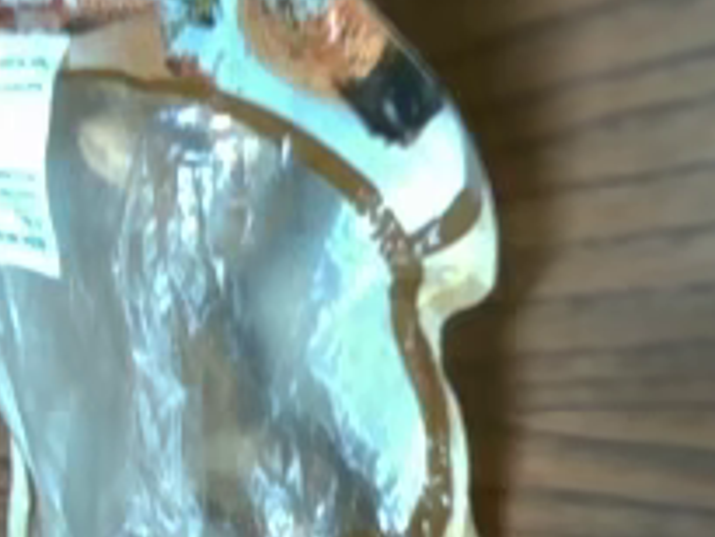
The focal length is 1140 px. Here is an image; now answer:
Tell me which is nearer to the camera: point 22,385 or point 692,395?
point 692,395

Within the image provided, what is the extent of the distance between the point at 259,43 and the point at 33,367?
0.078 m

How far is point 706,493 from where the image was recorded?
0.165 m

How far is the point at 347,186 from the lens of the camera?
0.173 metres

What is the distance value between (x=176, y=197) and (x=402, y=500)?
0.060 metres

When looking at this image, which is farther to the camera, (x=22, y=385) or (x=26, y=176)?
(x=22, y=385)

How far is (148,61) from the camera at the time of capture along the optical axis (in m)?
0.180

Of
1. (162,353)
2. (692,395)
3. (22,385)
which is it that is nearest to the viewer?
(692,395)

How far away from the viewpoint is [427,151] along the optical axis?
0.165 meters

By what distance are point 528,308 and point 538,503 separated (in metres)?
0.033

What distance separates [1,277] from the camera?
209mm

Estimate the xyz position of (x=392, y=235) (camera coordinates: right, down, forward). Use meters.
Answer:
(0.006, -0.005, 0.173)

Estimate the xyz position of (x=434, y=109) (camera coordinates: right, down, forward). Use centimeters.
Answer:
(1.1, -2.2, 16.2)

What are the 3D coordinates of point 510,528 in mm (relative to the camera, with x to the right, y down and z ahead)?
(26, 44, 188)

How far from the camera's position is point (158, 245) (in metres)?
0.183

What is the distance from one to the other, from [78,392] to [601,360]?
0.091m

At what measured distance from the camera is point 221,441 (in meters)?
0.189

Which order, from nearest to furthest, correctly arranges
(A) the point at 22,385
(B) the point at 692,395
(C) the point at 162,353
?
(B) the point at 692,395, (C) the point at 162,353, (A) the point at 22,385

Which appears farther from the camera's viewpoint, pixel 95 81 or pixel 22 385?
pixel 22 385

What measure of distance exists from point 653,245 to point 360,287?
0.149 feet

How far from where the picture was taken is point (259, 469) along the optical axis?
188 mm

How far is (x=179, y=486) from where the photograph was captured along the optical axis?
0.191 meters

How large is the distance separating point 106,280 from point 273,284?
0.028m
